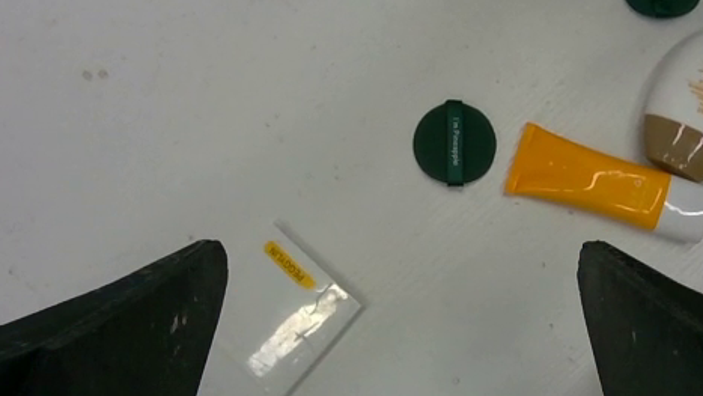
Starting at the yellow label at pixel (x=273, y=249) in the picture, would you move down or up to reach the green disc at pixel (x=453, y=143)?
up
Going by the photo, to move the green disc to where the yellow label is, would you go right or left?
left
